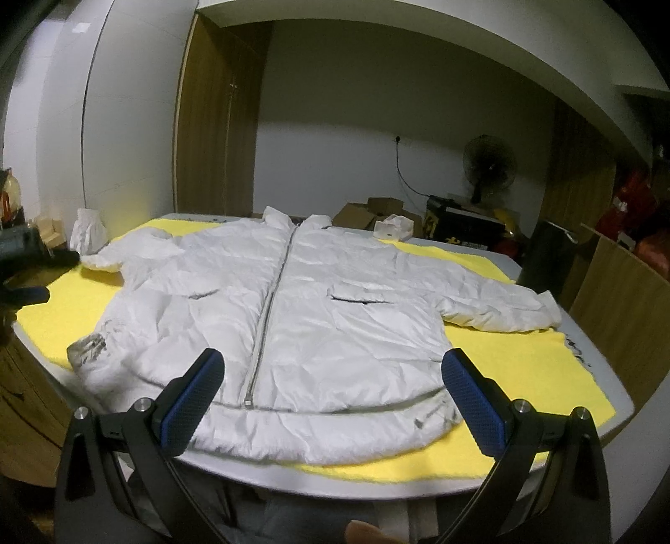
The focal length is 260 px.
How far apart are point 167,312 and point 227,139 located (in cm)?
147.5

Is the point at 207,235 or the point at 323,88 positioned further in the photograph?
the point at 323,88

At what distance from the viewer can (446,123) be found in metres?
1.71

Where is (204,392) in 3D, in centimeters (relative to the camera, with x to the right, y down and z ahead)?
(-5.1, 4.6, 8.6)

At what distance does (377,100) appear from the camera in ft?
5.54

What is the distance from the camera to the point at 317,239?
2.293 feet

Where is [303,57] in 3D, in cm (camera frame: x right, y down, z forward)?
(-24.0, -179.3, 154.5)

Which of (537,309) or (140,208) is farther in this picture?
(140,208)

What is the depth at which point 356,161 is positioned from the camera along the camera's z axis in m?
1.95

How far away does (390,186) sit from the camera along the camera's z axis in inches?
79.46

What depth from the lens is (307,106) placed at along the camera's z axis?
68.87 inches

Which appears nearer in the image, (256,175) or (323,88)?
(323,88)

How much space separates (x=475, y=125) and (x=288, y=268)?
7.053 ft

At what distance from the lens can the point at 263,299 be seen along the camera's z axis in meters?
0.41

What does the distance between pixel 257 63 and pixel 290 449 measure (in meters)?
2.26

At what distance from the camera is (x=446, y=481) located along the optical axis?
0.19 meters

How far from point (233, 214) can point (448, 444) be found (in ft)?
6.34

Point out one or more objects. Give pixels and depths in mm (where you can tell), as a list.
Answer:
- yellow cloth (515, 364): 349 mm
- fan (488, 165): 1652 mm
- wooden counter (25, 376)
- white puffer jacket (302, 309): 398 mm
- grey table (619, 401)
